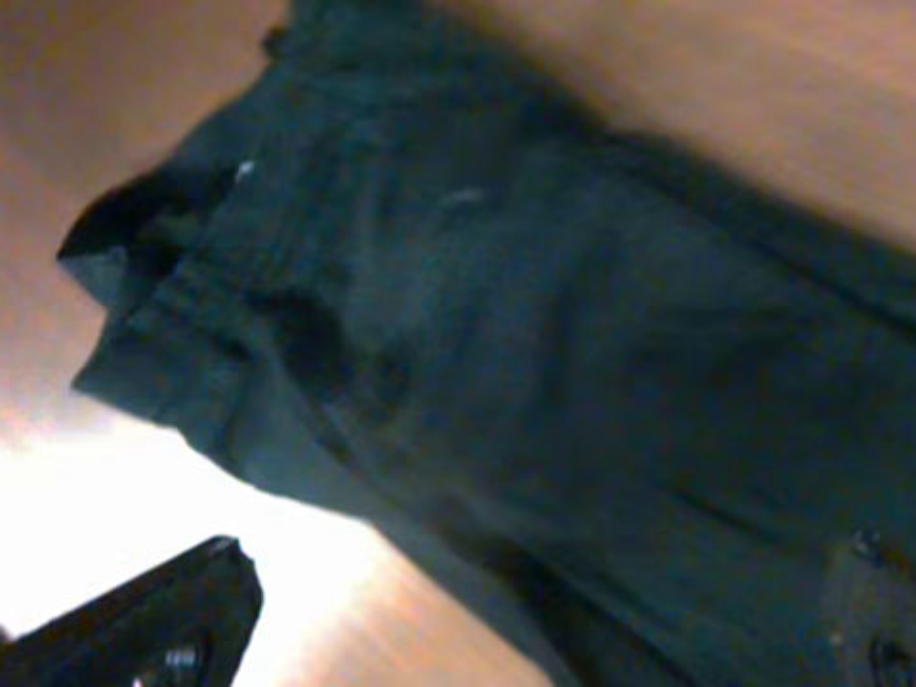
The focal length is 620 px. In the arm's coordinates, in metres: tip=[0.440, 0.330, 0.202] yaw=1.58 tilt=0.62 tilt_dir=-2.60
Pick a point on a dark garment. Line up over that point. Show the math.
Dark garment: at (499, 334)
Where the gripper would land: (686, 463)
Gap right in the picture ≈ -0.083 m
Gap up in the picture ≈ 0.058 m
Picture right, in the arm's axes = (cos(yaw), sin(yaw)) = (cos(1.58), sin(1.58)) = (-0.009, 1.000)
Picture up, in the arm's axes = (-sin(yaw), cos(yaw)) = (-1.000, -0.009)
Move = gap right × picture right + gap up × picture up = -0.083 × (-0.009, 1.000) + 0.058 × (-1.000, -0.009) = (-0.057, -0.084) m
Goal = tip + move = (0.440, 0.330) + (-0.057, -0.084) = (0.383, 0.246) m
Distance to move = √((-0.057)² + (-0.084)²) = 0.102 m
Already lined up (within 0.02 m)? 0.102 ≥ 0.02, so no
